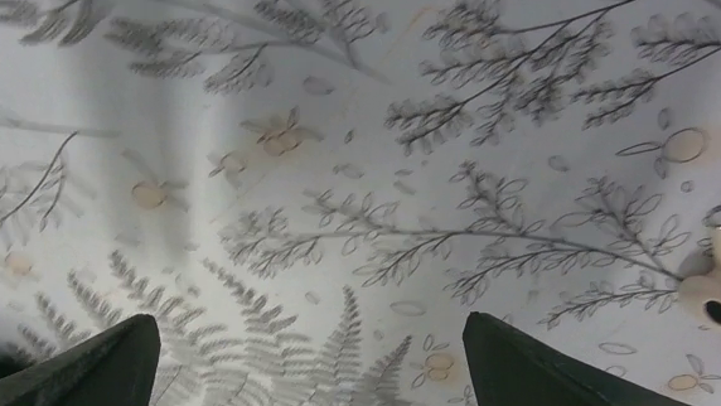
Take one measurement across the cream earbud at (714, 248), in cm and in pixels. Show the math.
Physical size ≈ 3.1 cm
Edge pixels: (707, 326), (718, 205)
Apparent size = √((718 - 707)² + (326 - 205)²) = 121 px
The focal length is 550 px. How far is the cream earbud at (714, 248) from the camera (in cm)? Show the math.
Depth = focal length · physical size / apparent size = 550 · 3.1 / 121 = 14.1 cm
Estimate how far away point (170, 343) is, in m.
0.190
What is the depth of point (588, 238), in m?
0.145
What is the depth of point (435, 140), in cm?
13.2
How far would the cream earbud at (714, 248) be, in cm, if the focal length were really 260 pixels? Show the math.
Depth = focal length · physical size / apparent size = 260 · 3.1 / 121 = 6.7 cm
